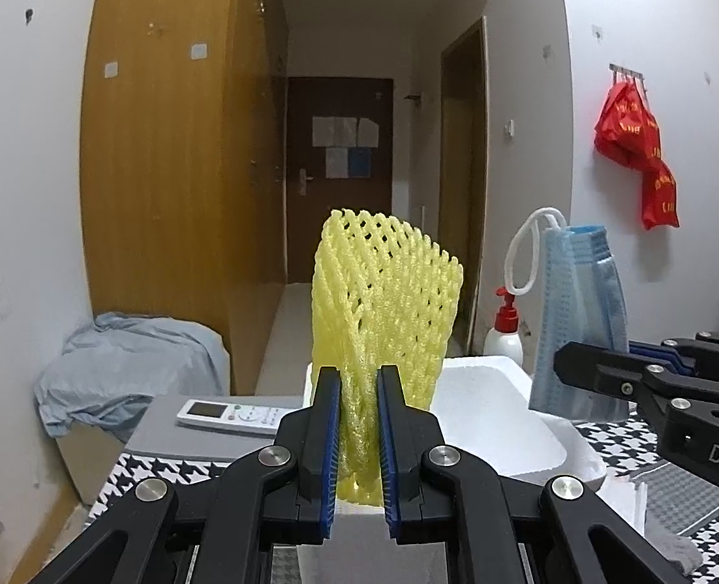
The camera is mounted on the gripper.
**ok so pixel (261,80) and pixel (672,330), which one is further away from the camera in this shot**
pixel (261,80)

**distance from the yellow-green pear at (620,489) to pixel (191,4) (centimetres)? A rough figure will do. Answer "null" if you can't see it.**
null

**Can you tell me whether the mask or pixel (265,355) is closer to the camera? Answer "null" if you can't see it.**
the mask

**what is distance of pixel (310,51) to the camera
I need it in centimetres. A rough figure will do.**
342cm

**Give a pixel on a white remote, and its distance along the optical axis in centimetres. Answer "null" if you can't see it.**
(230,414), 50cm

